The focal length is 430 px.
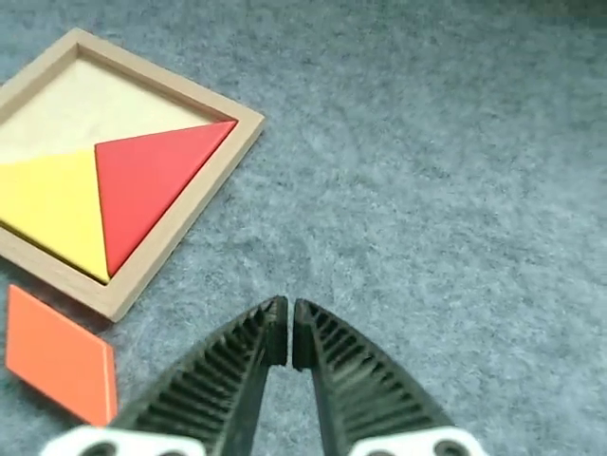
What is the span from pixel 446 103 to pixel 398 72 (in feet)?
0.11

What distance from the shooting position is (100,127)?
21.6cm

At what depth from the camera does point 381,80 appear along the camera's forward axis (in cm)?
25.3

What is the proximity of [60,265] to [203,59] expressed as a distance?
0.14 m

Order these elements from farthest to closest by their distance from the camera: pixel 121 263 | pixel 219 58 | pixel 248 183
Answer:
pixel 219 58
pixel 248 183
pixel 121 263

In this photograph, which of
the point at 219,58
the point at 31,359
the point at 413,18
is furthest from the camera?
the point at 413,18

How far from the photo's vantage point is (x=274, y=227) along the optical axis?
0.20 m

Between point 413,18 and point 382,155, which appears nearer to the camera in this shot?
point 382,155

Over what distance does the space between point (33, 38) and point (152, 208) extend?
0.14 m

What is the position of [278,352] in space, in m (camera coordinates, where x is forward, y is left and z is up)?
(0.116, 0.010, -0.034)

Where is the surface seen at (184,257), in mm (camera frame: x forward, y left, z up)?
(191, 59, -13)

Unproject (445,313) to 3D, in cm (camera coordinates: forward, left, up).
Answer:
(19.0, -5.7, -3.7)

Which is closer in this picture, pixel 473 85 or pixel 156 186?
pixel 156 186

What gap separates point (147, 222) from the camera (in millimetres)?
187

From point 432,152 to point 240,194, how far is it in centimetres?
10.5

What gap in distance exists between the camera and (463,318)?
0.19 metres

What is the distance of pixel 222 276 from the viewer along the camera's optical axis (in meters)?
0.19

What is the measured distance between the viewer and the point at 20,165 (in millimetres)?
195

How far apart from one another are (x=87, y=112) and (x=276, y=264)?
0.13 meters

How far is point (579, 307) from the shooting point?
196mm

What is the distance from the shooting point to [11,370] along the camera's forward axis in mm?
156

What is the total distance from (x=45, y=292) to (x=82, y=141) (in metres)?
0.08

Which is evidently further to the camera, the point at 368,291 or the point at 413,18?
the point at 413,18
